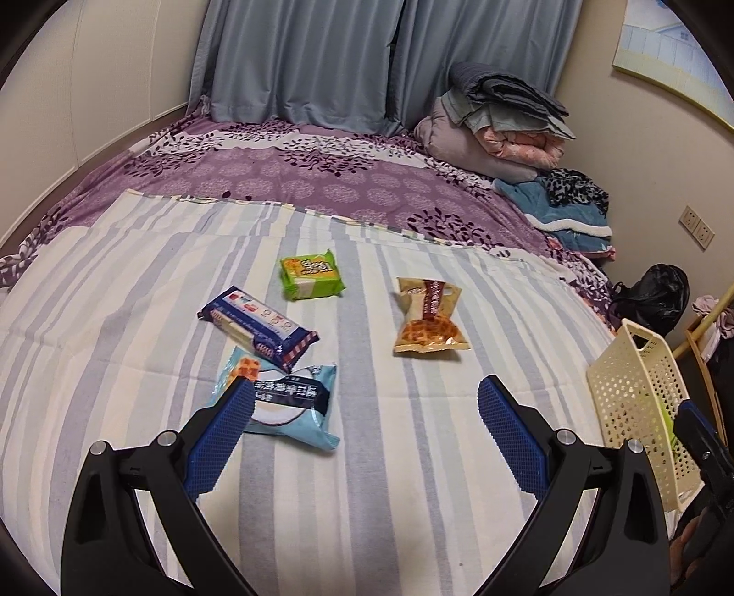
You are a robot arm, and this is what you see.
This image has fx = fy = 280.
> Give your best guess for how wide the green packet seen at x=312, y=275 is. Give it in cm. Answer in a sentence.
The green packet seen at x=312, y=275 is roughly 7.0 centimeters across.
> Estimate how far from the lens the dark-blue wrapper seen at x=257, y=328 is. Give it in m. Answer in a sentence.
The dark-blue wrapper seen at x=257, y=328 lies at roughly 0.254 meters from the camera.
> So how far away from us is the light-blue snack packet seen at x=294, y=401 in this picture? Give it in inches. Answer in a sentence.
In this image, the depth of the light-blue snack packet seen at x=294, y=401 is roughly 7.9 inches.
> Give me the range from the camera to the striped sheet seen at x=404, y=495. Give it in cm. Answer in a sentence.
From where the picture was taken, the striped sheet seen at x=404, y=495 is about 18.8 centimeters away.
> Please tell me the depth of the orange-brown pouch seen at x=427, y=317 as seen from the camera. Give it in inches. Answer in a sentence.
In this image, the depth of the orange-brown pouch seen at x=427, y=317 is roughly 11.5 inches.
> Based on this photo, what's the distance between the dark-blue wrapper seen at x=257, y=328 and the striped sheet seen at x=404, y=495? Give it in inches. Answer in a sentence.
The 3D distance between the dark-blue wrapper seen at x=257, y=328 and the striped sheet seen at x=404, y=495 comes to 7.8 inches.
